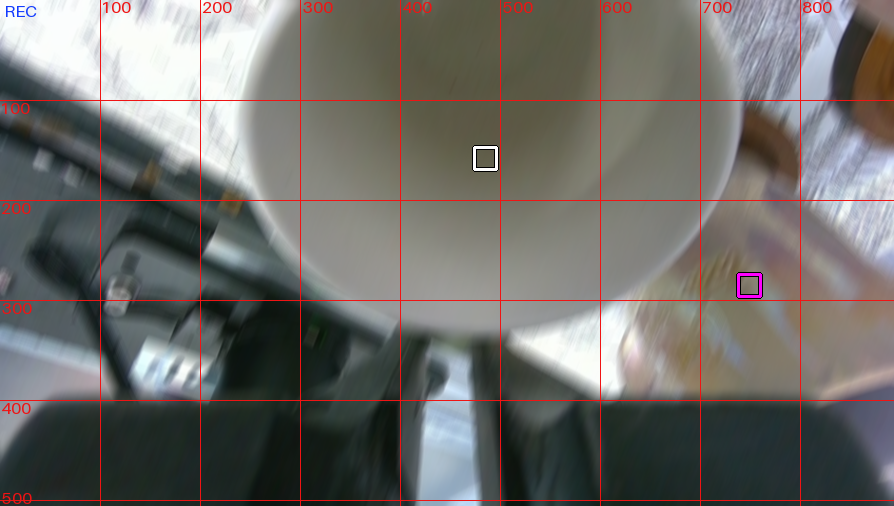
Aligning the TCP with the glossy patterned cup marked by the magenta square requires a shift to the right.
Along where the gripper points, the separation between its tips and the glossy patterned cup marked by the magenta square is 0.2 inches.
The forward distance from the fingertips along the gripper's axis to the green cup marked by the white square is 0.8 inches.
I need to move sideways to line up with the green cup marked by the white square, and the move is 0.4 inches right.
